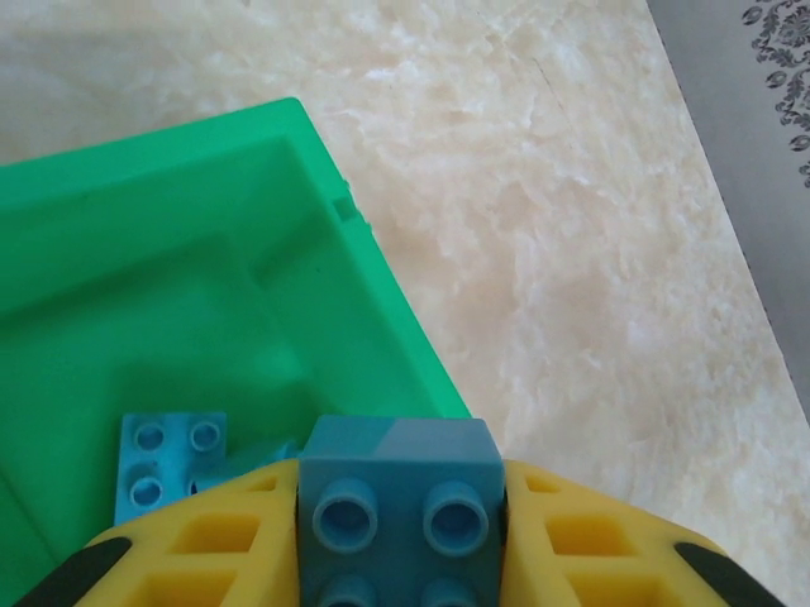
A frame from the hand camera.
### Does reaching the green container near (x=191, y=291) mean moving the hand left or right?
Left, no doubt.

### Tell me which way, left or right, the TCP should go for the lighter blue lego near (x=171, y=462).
My answer: left.

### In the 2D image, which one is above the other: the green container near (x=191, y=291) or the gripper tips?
The green container near (x=191, y=291) appears above the gripper tips in the 2D image.

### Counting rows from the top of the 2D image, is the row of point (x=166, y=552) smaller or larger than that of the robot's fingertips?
The row number is larger for point (x=166, y=552).

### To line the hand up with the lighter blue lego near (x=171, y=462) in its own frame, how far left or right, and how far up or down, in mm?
The gripper should go 72 mm left and 40 mm down.

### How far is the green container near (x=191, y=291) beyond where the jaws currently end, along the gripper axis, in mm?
103 mm from the fingertips.

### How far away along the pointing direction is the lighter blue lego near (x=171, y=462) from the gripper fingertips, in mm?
Roughly 49 mm.

